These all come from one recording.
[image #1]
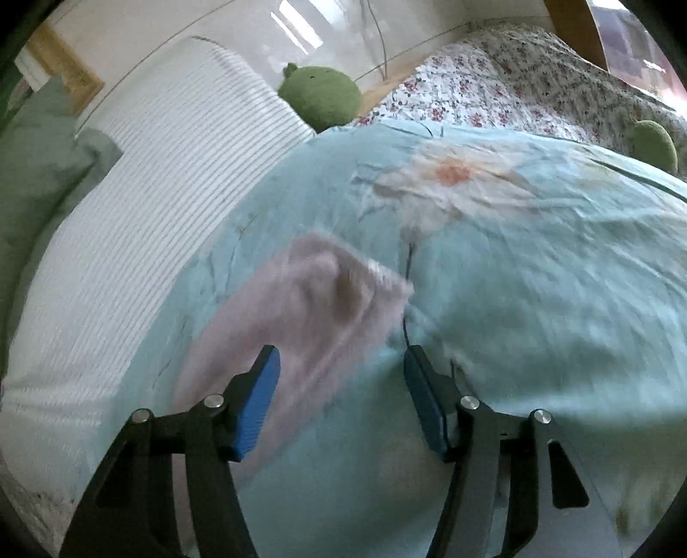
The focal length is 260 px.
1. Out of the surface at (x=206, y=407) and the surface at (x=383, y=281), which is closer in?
surface at (x=206, y=407)
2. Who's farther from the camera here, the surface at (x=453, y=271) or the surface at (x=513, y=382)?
surface at (x=453, y=271)
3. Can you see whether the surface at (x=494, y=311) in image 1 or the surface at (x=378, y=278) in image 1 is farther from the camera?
surface at (x=378, y=278) in image 1
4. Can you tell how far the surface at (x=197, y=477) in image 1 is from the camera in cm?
4.5
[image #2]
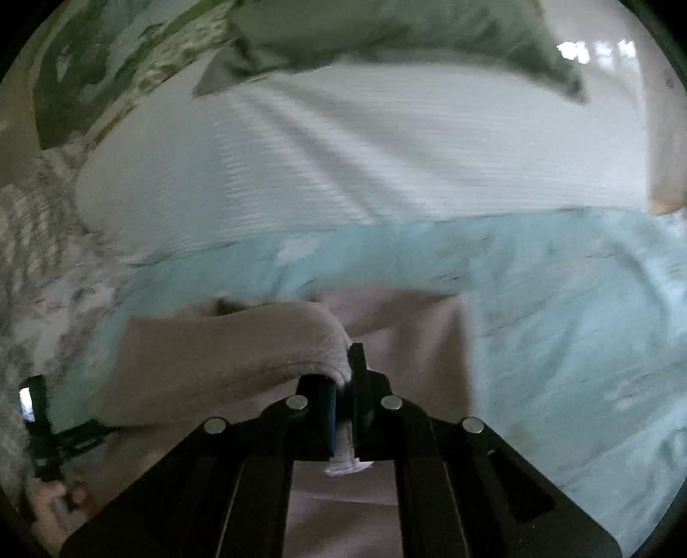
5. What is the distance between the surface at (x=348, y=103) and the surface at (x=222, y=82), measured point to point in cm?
19.6
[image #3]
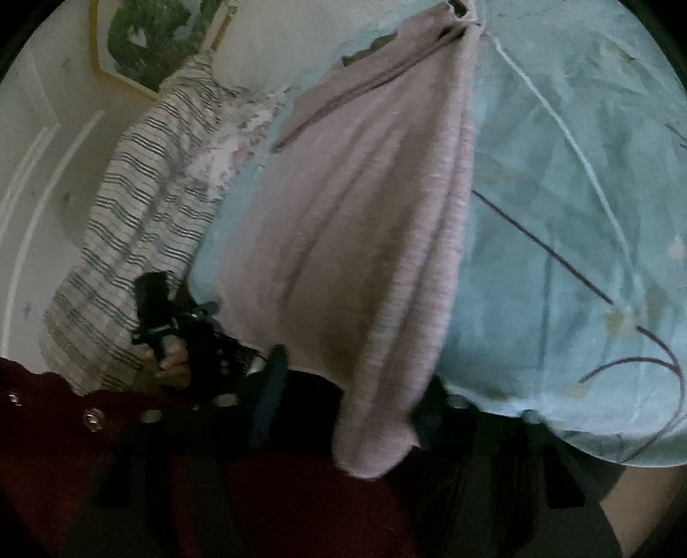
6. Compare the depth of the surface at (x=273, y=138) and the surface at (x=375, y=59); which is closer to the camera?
surface at (x=375, y=59)
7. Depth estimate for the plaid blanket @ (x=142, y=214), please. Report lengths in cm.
57.7
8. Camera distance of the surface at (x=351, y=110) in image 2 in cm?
29.8
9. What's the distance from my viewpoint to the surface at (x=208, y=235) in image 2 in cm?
43.2
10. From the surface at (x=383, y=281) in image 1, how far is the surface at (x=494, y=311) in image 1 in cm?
6.5
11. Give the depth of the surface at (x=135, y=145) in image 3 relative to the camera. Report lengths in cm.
55.0
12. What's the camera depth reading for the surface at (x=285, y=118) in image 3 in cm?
58.5
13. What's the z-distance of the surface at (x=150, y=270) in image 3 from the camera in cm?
57.6
